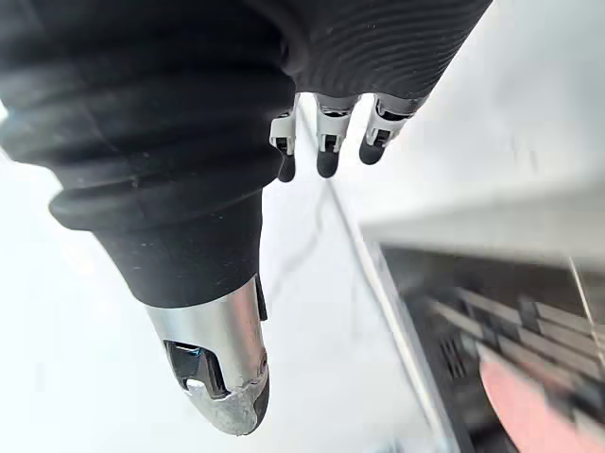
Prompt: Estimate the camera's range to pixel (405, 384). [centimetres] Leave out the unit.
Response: 50.0

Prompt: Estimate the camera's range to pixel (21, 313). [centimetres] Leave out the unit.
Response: 43.6

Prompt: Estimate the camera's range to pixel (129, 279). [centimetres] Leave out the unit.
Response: 6.5

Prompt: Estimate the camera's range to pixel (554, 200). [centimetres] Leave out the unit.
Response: 14.5

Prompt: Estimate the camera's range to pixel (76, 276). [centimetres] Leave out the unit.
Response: 43.9

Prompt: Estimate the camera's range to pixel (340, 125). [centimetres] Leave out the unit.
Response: 14.4

